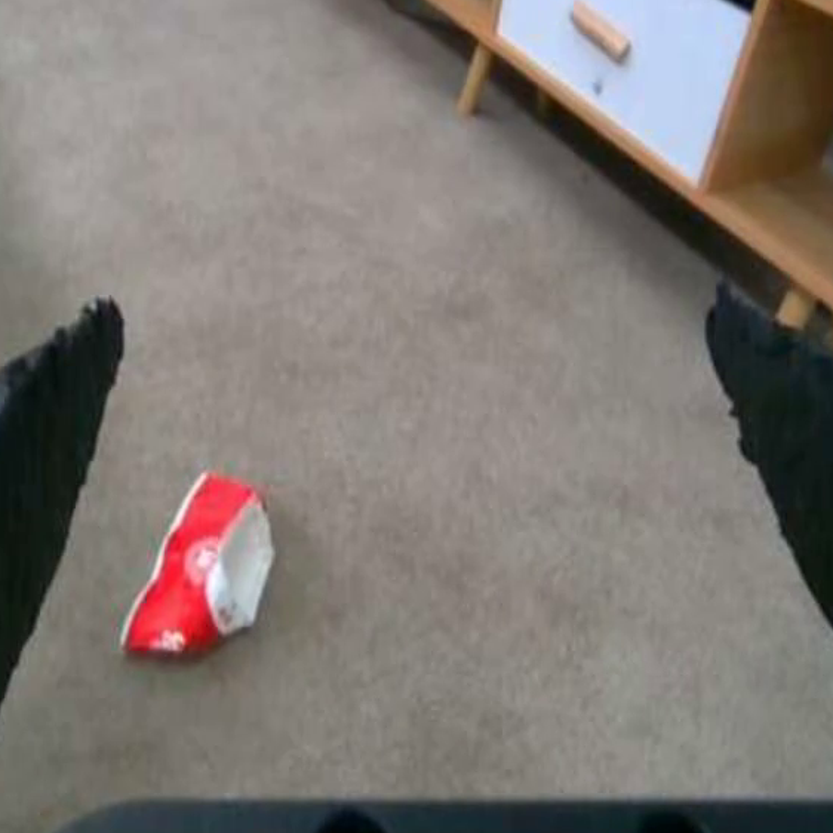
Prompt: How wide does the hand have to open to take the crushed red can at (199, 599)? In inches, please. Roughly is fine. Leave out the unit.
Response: 4

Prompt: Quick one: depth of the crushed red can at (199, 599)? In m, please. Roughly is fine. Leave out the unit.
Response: 0.64

